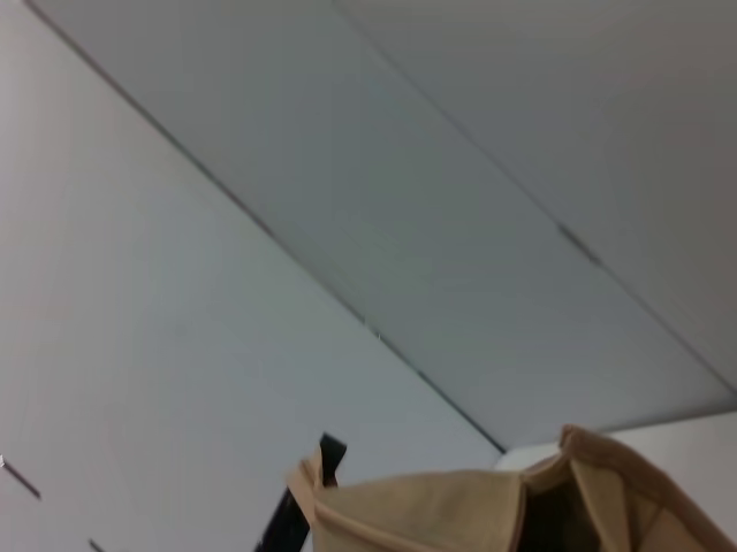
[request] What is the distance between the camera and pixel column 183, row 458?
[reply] 82 centimetres
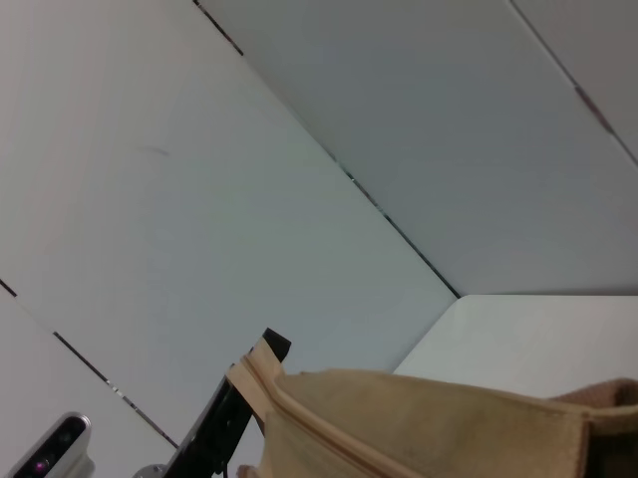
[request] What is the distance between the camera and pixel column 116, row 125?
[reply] 74 centimetres
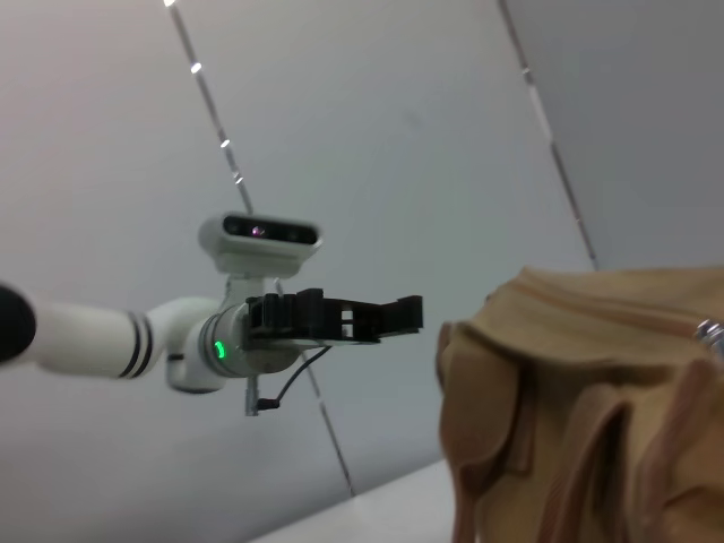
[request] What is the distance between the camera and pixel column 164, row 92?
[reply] 83 centimetres
